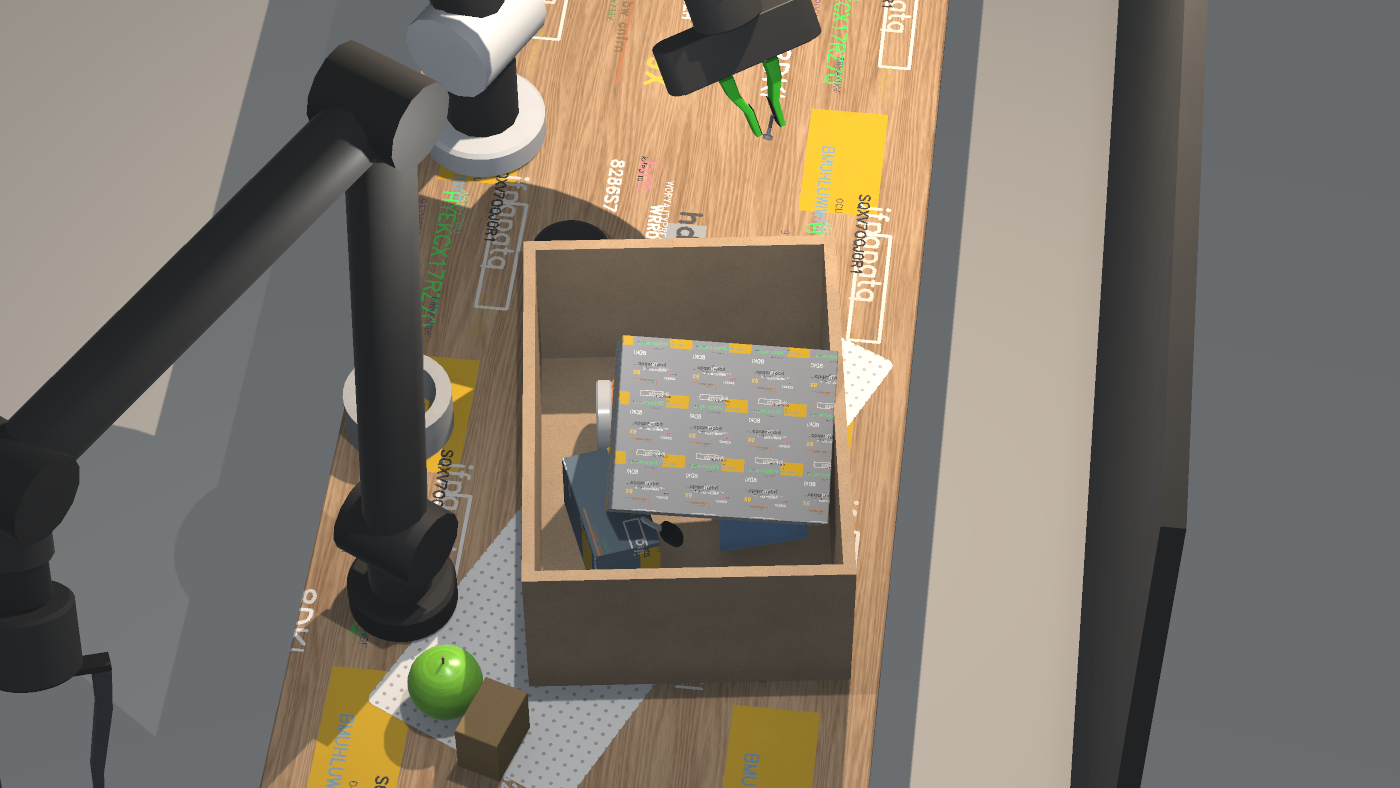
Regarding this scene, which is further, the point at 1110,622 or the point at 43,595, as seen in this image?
the point at 1110,622

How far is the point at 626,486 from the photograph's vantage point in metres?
3.322

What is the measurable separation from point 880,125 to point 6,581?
4.158 feet

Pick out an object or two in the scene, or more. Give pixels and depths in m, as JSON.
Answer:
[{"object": "box", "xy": [492, 729], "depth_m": 3.261}]

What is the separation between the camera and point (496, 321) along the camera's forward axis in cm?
363.2

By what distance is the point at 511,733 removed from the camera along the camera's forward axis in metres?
3.280

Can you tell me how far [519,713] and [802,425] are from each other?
37.3 cm

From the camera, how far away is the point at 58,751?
161.57 inches

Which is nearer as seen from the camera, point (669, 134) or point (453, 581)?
point (453, 581)

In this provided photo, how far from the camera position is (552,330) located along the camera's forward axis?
11.692ft

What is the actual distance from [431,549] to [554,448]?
25.4 centimetres

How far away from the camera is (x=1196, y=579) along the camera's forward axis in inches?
167.27

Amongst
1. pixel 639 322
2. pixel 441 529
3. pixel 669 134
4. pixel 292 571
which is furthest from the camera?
pixel 292 571

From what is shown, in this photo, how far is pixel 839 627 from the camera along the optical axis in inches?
129.80

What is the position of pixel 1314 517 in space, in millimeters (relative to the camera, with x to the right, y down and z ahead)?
(733, 147, 4304)

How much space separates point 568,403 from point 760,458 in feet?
0.971

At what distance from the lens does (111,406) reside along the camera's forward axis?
284.7 cm

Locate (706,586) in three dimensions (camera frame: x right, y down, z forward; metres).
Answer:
(0.006, 0.173, 3.240)
